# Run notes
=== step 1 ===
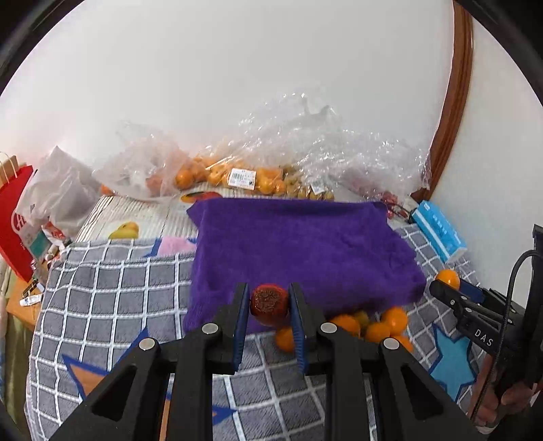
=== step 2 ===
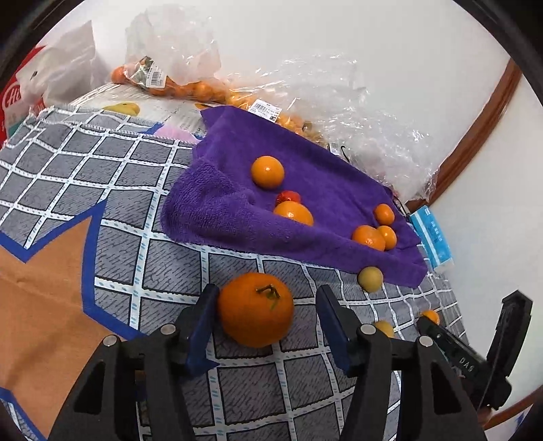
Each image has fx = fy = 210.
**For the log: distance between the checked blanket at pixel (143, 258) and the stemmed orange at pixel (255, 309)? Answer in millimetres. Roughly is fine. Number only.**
74

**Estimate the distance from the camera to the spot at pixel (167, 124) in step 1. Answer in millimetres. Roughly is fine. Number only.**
382

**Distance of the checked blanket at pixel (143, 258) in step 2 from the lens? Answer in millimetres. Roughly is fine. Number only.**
110

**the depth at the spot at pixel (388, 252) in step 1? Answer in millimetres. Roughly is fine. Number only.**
332

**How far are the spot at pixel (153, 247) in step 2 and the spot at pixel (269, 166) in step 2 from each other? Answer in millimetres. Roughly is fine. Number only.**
130

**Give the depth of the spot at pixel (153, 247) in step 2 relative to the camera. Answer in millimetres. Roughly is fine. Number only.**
117

